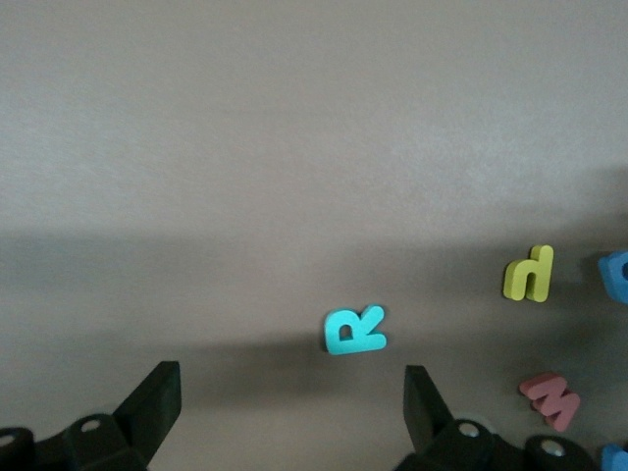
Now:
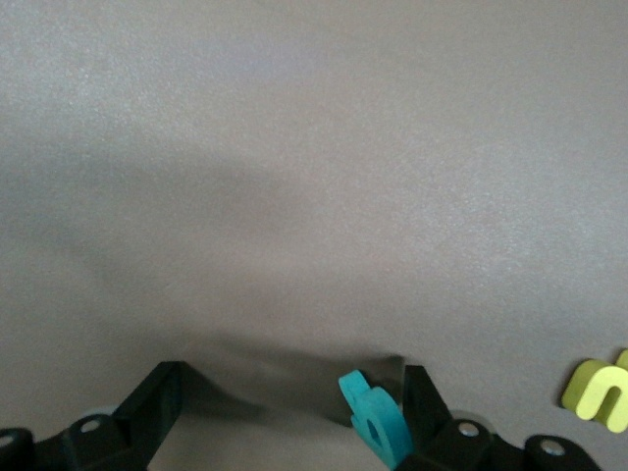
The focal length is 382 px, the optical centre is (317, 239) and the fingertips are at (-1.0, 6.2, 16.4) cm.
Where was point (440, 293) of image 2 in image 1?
[400, 251]
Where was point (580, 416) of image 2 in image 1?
[516, 299]
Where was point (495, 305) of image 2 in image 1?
[438, 247]
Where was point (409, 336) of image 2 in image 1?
[388, 286]
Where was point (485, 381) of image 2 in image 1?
[448, 298]
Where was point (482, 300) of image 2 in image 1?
[428, 247]
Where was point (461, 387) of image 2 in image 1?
[430, 309]
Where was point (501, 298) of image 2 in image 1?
[440, 241]
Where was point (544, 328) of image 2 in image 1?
[475, 251]
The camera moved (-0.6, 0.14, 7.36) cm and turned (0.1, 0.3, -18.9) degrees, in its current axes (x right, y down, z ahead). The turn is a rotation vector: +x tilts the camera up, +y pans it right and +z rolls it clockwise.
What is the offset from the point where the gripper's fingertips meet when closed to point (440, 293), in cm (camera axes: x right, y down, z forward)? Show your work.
In image 1: (400, 251)
Lens distortion: small
Corrected for the turn = (400, 251) rotated by (-0.1, -0.3, 18.9) degrees = (389, 278)
Disparity in x = 389 − 440 = -51 px
Pixels from centre = 389 − 317 = 72 px
Depth = (focal length × move right − pixels from centre × move ahead) ÷ disparity = (382 × (-0.6) − 72 × 7.36) ÷ (-51) = (-229.2 − 529.92) ÷ (-51) = -759.12 ÷ (-51) = 14.9 cm
Right of the camera = (x − centre x) × depth ÷ focal length = (440 − 317) × 14.9 ÷ 382 = 4.8 cm
Down from the camera = (y − centre y) × depth ÷ focal length = (293 − 239) × 14.9 ÷ 382 = 2.1 cm
From the fingertips = (right, down, depth) − fingertips = (4.8, 2.1, 14.9) − (-1.0, 6.2, 16.4) = (5.8, -4.1, -1.5) cm
Would closing now pinch that exact spot? no
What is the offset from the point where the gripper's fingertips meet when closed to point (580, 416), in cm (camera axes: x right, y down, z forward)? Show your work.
In image 1: (516, 299)
Lens distortion: small
Corrected for the turn = (516, 299) rotated by (-0.1, -0.3, 18.9) degrees = (483, 360)
Disparity in x = 483 − 580 = -97 px
Pixels from centre = 483 − 317 = 166 px
Depth = (focal length × move right − pixels from centre × move ahead) ÷ disparity = (382 × (-0.6) − 166 × 7.36) ÷ (-97) = (-229.2 − 1221.76) ÷ (-97) = -1450.96 ÷ (-97) = 15.0 cm
Right of the camera ≈ 10.5 cm
Down from the camera ≈ 7.0 cm
From the fingertips = (right, down, depth) − fingertips = (10.5, 7.0, 15.0) − (-1.0, 6.2, 16.4) = (11.5, 0.8, -1.4) cm
Would closing now pinch that exact spot? no
